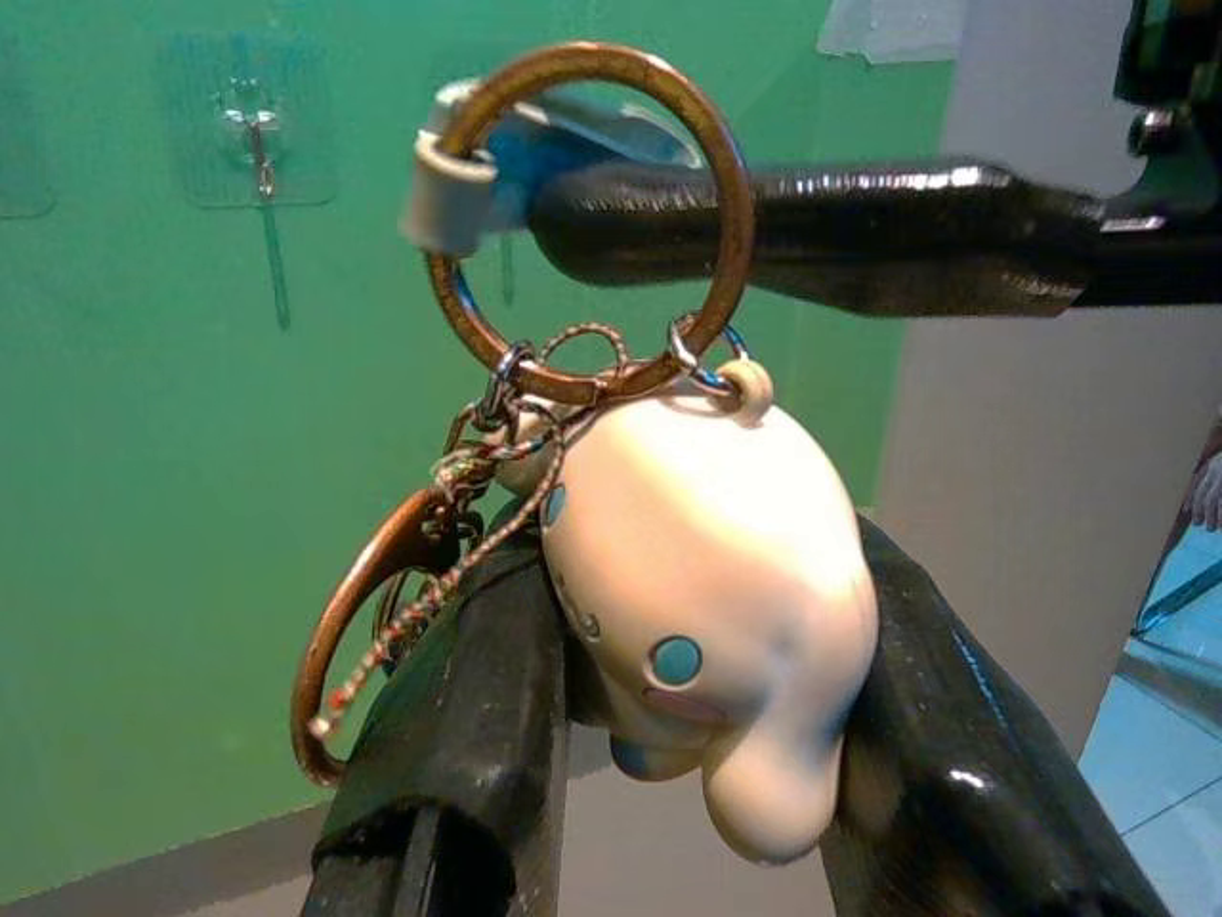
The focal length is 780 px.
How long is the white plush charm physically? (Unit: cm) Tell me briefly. Roughly 4 centimeters.
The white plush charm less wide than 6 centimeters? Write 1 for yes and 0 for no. 1
